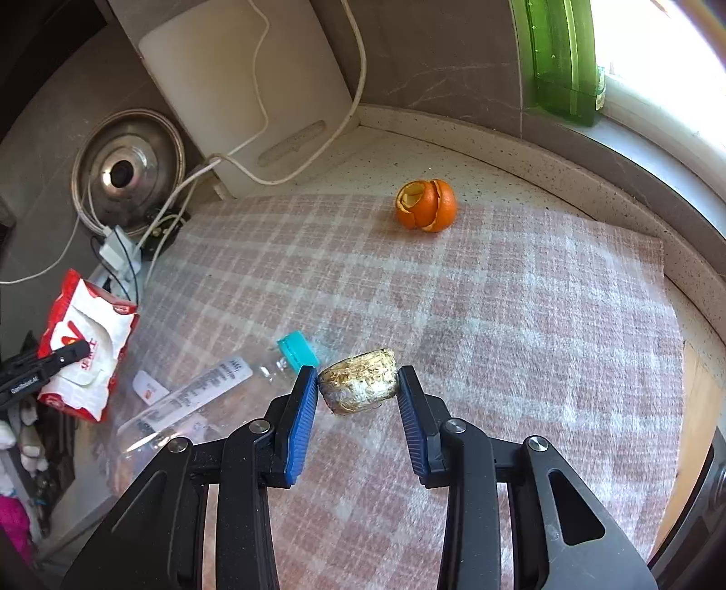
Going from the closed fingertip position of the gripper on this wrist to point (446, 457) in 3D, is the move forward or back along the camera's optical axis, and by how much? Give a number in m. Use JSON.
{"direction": "back", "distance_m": 0.064}

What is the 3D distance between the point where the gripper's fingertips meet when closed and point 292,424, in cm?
5.7

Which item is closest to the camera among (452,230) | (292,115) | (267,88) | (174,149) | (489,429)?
(489,429)

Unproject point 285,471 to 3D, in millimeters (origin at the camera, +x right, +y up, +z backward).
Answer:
(-19, -43, -61)

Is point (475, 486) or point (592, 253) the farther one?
point (592, 253)

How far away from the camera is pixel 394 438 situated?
160mm

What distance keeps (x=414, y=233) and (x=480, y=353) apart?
137mm

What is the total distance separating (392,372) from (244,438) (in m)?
0.068

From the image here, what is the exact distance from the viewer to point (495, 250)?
21.8 cm

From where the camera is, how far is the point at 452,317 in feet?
0.653

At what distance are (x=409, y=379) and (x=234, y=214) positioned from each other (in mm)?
386

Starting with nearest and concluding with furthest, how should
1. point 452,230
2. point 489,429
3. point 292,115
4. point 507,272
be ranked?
point 489,429, point 507,272, point 452,230, point 292,115

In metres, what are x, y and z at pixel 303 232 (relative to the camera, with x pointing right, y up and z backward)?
(-0.063, 0.080, -0.310)

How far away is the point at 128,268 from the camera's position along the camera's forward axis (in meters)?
0.350

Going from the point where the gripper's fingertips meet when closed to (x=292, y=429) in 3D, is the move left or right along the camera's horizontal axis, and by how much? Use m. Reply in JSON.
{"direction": "left", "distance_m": 0.021}

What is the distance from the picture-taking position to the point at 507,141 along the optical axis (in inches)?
9.99

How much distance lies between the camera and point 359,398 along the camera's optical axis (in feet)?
0.357

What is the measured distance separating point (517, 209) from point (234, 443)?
0.923 feet

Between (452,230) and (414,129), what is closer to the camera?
(452,230)

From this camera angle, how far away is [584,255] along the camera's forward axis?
0.180 meters

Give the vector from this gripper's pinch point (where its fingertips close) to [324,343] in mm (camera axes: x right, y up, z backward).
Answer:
(-29, 3, -96)

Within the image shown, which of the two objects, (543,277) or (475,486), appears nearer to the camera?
(475,486)

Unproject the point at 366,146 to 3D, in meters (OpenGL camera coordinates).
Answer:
(0.013, 0.252, -0.405)

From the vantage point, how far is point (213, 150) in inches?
13.77

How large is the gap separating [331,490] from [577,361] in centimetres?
18.5

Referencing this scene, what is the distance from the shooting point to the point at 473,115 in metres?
0.276

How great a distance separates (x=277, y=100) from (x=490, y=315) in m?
0.437
